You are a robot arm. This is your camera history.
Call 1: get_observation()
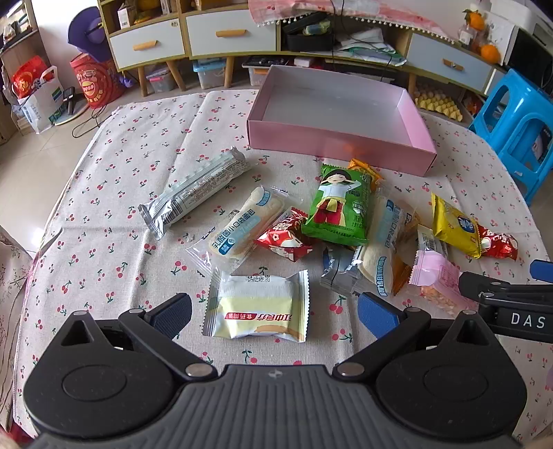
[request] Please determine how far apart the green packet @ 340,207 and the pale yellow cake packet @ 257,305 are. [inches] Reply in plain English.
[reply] 4.2 inches or so.
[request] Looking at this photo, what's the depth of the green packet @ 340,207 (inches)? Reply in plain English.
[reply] Maybe 8.0 inches.
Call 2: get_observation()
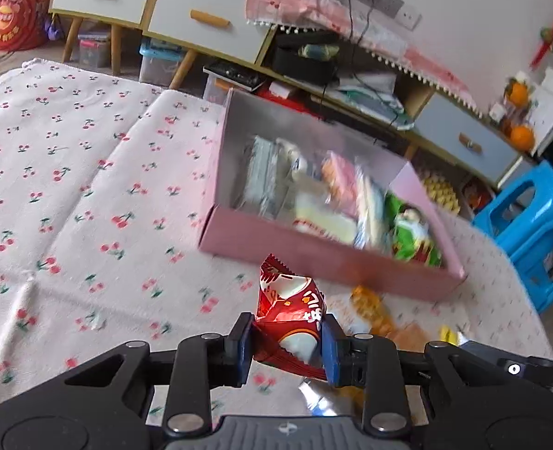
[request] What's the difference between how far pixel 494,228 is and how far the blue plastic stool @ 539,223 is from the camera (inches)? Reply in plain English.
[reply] 8.9 inches.
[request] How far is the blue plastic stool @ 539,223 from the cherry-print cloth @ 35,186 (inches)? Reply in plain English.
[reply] Approximately 44.6 inches.
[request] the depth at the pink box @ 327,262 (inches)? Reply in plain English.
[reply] It's about 10.5 inches away.
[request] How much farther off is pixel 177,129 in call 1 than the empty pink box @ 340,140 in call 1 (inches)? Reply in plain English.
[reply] About 2.5 inches.
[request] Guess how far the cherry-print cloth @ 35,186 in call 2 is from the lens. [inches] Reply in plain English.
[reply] The depth is 8.8 inches.
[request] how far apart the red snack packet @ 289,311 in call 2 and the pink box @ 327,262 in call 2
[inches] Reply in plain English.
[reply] Roughly 4.9 inches in a straight line.
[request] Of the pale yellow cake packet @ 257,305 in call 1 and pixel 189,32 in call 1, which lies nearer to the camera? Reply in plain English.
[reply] The pale yellow cake packet @ 257,305 in call 1 sits closer.
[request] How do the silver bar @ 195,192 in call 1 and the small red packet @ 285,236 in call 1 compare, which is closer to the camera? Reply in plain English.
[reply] The small red packet, I think.
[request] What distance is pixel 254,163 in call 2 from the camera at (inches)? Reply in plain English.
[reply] Approximately 11.8 inches.
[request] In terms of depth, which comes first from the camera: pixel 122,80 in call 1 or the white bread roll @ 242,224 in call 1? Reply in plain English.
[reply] The white bread roll @ 242,224 in call 1 is nearer the lens.
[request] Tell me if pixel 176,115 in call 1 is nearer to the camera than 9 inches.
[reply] No.
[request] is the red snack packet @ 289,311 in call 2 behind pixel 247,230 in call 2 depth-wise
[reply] No.
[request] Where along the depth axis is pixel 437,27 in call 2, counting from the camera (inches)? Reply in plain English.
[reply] Maybe 41.9 inches.
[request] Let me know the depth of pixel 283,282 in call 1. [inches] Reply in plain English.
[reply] About 8.6 inches.
